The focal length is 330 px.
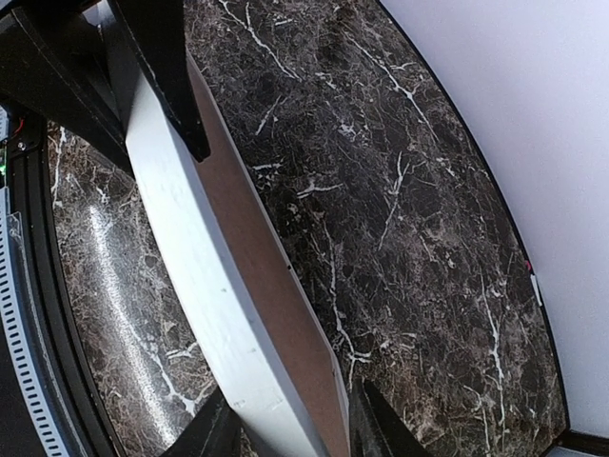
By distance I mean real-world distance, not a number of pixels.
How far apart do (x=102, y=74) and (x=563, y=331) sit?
0.726 meters

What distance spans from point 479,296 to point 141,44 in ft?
1.750

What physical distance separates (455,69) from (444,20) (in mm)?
103

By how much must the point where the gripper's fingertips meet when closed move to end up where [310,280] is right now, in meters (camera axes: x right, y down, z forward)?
(0.019, 0.014, 0.324)

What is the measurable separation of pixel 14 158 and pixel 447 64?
31.29 inches

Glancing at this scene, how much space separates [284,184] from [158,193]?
366mm

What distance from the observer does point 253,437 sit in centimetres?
7.3

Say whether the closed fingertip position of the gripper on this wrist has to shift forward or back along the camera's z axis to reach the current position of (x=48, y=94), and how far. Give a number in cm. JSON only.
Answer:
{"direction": "back", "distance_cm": 2.9}

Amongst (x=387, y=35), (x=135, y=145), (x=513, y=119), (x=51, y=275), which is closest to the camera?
(x=135, y=145)

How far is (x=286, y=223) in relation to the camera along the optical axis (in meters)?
0.433

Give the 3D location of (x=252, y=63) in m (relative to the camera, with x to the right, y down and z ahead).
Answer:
(-0.072, -0.278, 0.496)

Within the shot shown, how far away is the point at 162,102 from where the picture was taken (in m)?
0.087

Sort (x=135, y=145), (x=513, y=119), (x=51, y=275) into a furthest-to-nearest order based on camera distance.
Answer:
(x=513, y=119) → (x=51, y=275) → (x=135, y=145)

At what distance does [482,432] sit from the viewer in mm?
397

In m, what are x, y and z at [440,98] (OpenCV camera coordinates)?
(0.278, -0.251, 0.552)

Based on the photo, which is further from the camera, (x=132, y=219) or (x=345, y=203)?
(x=345, y=203)

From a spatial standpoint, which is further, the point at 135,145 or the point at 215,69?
the point at 215,69

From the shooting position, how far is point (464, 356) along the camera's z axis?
42.7cm

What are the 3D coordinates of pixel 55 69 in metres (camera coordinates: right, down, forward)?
(-0.062, -0.041, 0.061)

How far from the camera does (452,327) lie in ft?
1.429

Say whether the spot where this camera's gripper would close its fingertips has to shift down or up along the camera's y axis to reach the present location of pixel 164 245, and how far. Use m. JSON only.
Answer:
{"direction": "up", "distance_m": 0.048}

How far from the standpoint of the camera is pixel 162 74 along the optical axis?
79 millimetres

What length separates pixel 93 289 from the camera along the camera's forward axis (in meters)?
0.363

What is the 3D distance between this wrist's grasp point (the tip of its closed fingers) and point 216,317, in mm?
39

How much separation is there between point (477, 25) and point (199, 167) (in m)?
0.588

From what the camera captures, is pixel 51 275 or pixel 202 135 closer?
pixel 202 135

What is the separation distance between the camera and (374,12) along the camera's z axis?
1.952 feet
